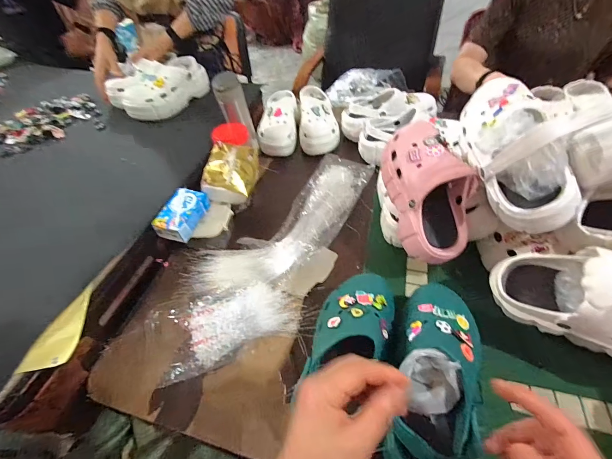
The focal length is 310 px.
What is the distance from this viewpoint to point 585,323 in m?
0.368

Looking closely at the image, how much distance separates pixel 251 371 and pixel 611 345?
0.487 metres

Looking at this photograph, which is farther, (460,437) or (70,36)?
(70,36)

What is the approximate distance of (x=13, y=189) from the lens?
704 millimetres

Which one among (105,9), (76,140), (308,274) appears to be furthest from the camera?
(105,9)

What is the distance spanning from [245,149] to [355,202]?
27.7 centimetres

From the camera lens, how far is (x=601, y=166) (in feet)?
1.166

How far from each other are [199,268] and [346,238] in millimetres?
307

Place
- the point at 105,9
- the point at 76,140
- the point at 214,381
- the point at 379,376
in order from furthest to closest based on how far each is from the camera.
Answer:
the point at 105,9 → the point at 76,140 → the point at 214,381 → the point at 379,376

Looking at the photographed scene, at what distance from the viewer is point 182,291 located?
1.982 ft

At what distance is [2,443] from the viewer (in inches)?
28.55

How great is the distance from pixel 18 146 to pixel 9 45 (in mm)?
1010

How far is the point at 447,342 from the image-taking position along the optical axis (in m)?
0.393

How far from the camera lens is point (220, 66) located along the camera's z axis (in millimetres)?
1078

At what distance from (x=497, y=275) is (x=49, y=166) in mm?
1009

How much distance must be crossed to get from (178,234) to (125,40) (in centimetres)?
102.5

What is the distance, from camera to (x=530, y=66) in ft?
3.084

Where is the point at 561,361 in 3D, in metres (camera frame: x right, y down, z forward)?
(0.419, 0.216, 0.503)

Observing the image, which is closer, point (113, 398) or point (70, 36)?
point (113, 398)

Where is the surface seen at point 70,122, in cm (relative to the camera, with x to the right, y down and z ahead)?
(-65.3, -29.7, 85.2)

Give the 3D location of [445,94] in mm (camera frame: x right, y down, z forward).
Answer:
(520, -505, 1147)

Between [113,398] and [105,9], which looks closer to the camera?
[113,398]

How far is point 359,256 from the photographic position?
628 millimetres
